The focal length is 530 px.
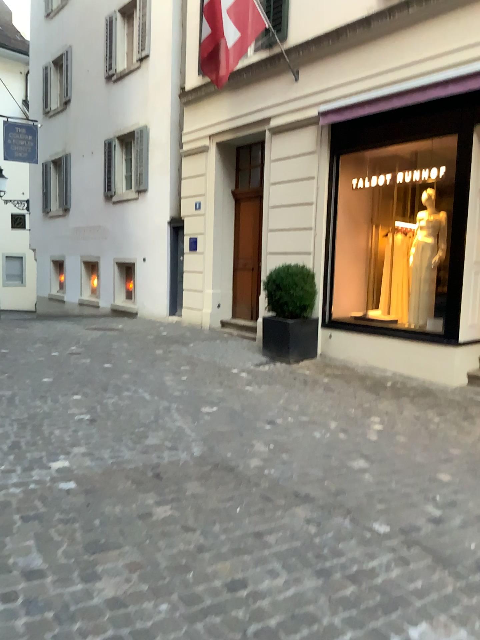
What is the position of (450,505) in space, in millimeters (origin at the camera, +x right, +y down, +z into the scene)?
(1254, 1141, 3166)

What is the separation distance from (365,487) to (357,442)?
86cm

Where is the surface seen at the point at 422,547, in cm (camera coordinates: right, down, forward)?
(90, 116, 263)

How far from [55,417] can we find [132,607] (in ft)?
7.58

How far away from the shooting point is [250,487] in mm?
3125

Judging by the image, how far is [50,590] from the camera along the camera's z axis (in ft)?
6.60

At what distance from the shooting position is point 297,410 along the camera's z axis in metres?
4.87

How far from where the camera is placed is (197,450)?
368 cm

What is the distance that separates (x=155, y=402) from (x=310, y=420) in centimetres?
137

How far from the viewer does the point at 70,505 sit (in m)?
2.68

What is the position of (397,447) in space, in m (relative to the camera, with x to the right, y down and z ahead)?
(1.23, 1.05, 4.15)

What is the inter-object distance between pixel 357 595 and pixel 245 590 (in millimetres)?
463

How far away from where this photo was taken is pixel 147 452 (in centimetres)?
353

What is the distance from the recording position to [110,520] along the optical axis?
2.57 m

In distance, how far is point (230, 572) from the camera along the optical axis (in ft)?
7.34

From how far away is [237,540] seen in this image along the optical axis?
251 centimetres
